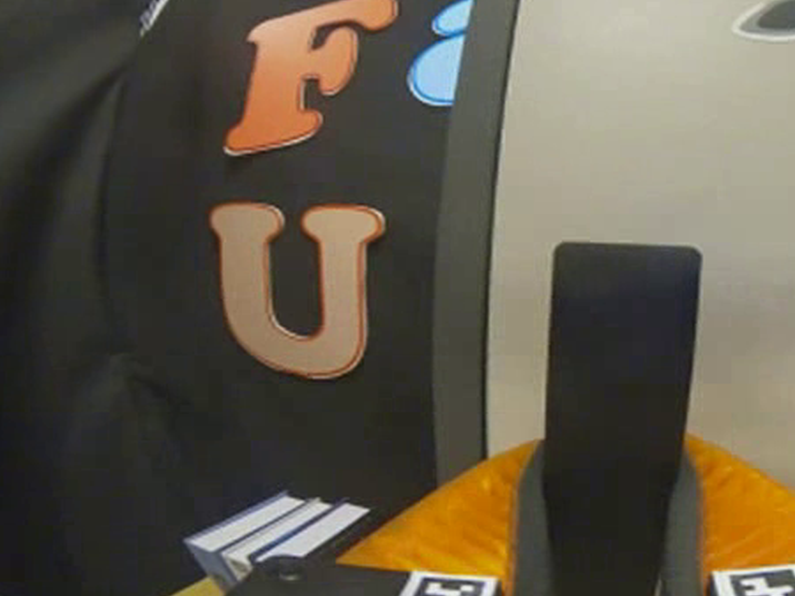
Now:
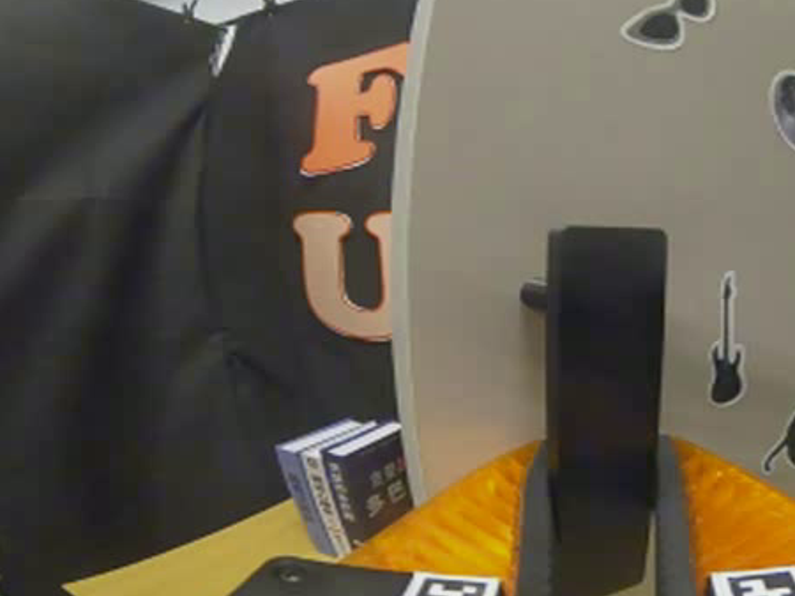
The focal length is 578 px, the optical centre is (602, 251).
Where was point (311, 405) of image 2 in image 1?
[238, 450]
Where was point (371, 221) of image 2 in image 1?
[310, 219]
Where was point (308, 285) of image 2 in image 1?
[226, 299]
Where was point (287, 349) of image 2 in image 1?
[205, 378]
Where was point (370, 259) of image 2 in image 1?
[306, 268]
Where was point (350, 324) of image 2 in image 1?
[279, 354]
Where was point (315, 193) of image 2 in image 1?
[240, 179]
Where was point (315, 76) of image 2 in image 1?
[257, 32]
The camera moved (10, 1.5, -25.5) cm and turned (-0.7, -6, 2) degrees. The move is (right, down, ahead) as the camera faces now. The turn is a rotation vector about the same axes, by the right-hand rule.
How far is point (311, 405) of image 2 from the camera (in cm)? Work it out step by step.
Same point in image 1: (238, 450)
Lens distortion: too large to triangulate
Depth by eye ~ 114.0 cm
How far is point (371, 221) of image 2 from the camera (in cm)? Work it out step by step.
Same point in image 1: (310, 219)
Lens distortion: too large to triangulate
Depth by eye ~ 110.8 cm
